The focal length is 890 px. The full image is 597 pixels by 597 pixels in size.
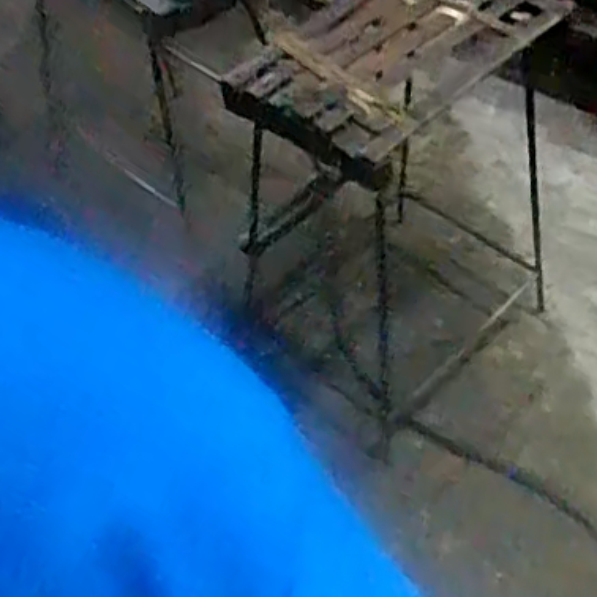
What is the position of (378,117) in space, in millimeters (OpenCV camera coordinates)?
(95, -215, 1053)

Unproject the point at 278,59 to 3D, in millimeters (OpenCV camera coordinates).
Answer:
(-26, -313, 1160)

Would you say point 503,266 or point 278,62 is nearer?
point 278,62

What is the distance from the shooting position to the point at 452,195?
2.001 m

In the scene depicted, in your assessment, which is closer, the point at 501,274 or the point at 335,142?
the point at 335,142

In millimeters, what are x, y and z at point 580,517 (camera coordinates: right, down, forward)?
(464, 360, 1464)

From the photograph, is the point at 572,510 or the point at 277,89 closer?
the point at 277,89

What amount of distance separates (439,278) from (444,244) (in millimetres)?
76

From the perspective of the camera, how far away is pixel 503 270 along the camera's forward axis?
1.757 meters

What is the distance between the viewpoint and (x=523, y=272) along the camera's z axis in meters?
1.714

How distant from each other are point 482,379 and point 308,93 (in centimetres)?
77.2

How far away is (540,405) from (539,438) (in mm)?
63

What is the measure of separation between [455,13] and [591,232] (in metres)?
0.863

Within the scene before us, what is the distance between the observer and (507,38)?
1.134 metres

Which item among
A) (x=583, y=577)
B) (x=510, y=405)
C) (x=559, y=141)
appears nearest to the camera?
(x=583, y=577)

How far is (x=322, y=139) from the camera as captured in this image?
110.9 cm

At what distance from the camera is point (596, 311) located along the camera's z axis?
67.01 inches

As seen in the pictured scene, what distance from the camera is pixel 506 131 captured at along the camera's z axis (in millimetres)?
2040

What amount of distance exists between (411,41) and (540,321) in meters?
0.670

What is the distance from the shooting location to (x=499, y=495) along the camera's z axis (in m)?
1.487

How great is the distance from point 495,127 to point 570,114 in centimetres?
17.7

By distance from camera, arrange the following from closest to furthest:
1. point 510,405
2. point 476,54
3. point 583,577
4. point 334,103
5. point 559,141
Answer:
point 334,103 → point 476,54 → point 583,577 → point 510,405 → point 559,141

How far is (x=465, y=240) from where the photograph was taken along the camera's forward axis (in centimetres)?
178.2
